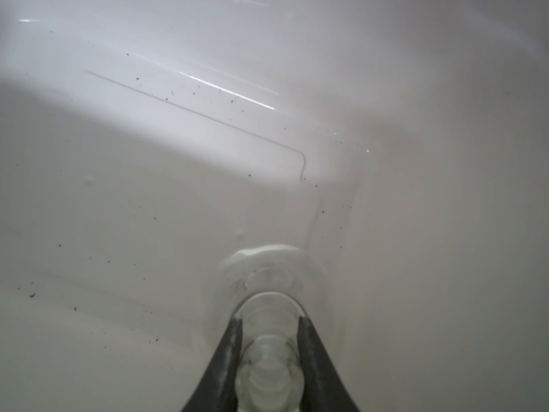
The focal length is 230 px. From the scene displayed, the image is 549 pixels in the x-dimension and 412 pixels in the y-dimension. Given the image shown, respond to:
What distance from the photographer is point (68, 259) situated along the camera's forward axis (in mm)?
164

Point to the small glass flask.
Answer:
[266, 276]

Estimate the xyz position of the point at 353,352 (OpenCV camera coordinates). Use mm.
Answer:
(62, 108, 185)

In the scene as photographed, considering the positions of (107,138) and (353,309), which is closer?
(107,138)

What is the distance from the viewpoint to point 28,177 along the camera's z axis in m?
0.160

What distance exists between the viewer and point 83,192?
0.536 feet

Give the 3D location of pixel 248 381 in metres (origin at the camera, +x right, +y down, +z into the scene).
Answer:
(-0.008, 0.052, 0.074)

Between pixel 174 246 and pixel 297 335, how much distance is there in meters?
0.117

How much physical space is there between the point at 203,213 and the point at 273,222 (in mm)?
52

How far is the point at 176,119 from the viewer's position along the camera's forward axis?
164 millimetres

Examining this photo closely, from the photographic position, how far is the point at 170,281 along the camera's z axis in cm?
17.0

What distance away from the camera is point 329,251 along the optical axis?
0.179m

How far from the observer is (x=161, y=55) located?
0.161 metres

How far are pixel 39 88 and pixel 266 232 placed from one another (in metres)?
0.184

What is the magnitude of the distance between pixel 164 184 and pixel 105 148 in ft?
0.153

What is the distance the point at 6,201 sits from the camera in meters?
0.159
